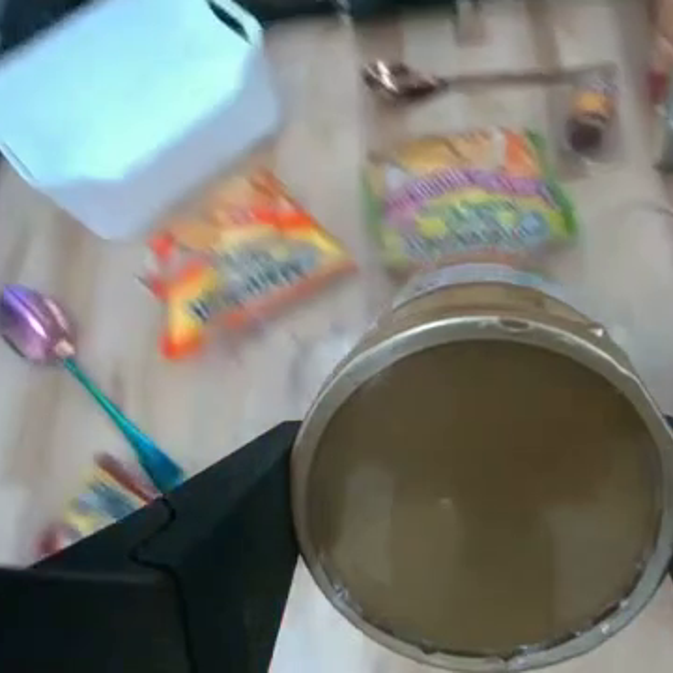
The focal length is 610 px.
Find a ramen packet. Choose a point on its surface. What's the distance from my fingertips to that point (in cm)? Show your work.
Where the fingertips would meet: at (482, 448), depth ~ 11.0 cm
Ramen packet: at (466, 199), depth ~ 40.8 cm
Forward = object depth - fingertip depth = 40.8 - 11.0 = 29.8 cm
Right of the fingertips ~ 1.7 cm
Down from the fingertips ~ -11.6 cm
Distance = sqrt(forward**2 + right**2 + down**2) = sqrt(29.8**2 + 1.7**2 + (-11.6)**2) = 32.0 cm
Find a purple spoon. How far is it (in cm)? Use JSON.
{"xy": [34, 326], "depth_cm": 42.1}
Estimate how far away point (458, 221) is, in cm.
40.0
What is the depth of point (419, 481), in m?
0.09
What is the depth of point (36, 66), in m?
0.45
